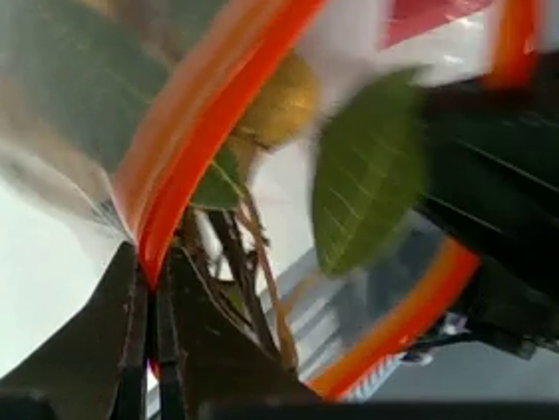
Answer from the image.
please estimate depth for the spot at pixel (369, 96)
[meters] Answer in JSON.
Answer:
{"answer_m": 0.229}
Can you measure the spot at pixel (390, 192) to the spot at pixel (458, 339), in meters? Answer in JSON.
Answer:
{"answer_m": 0.560}
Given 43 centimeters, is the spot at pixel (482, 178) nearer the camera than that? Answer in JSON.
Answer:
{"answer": true}
